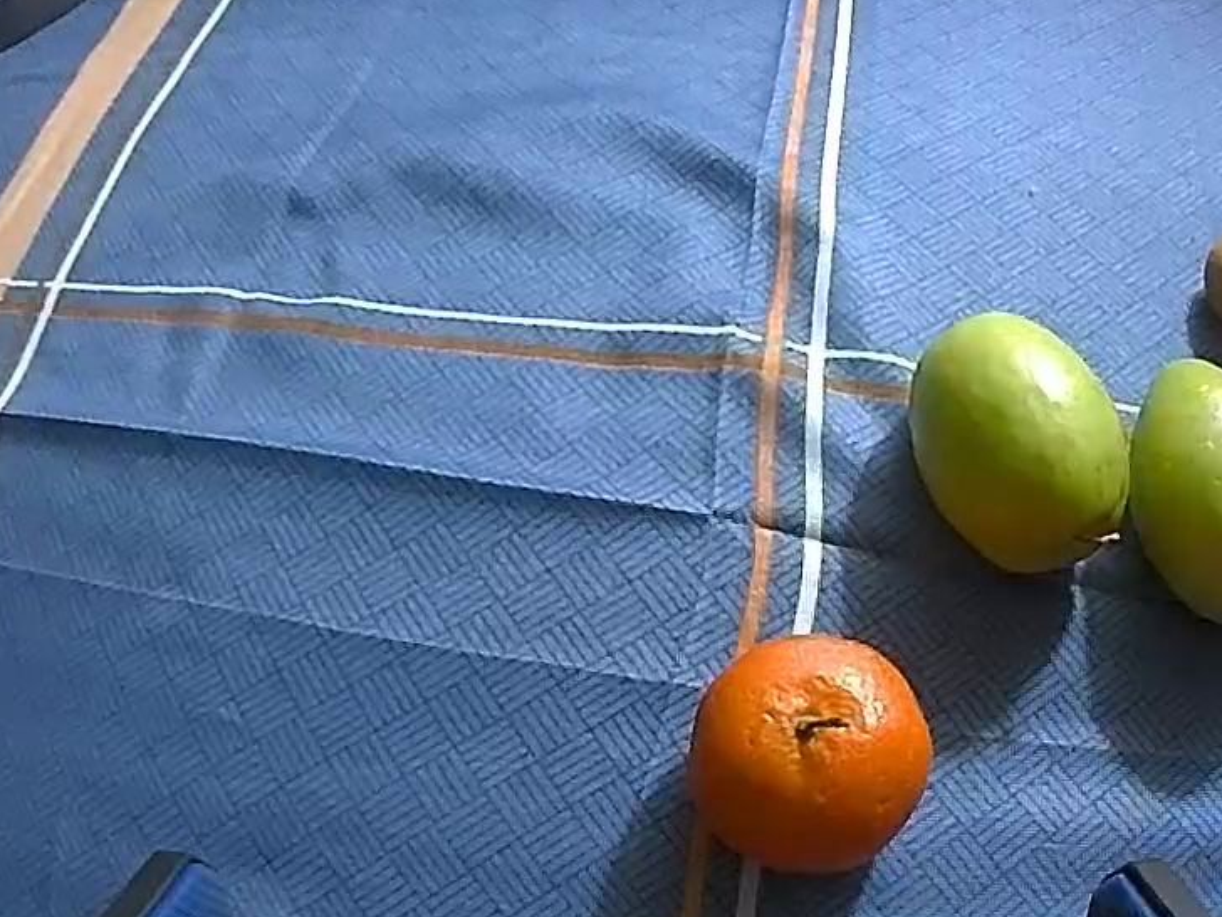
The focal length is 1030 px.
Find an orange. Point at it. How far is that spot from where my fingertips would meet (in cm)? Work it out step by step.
Where the fingertips would meet: at (645, 825), depth ≈ 13.1 cm
Orange: at (813, 736), depth ≈ 15.4 cm
Forward = object depth − fingertip depth = 15.4 − 13.1 = 2.3 cm
Right of the fingertips ≈ 2.6 cm
Down from the fingertips ≈ -0.8 cm
Straight-line distance = √(forward² + right² + down²) = √(2.3² + 2.6² + (-0.8)²) = 3.6 cm
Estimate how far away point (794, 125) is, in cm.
24.3
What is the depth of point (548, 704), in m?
0.190
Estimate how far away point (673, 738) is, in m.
0.186
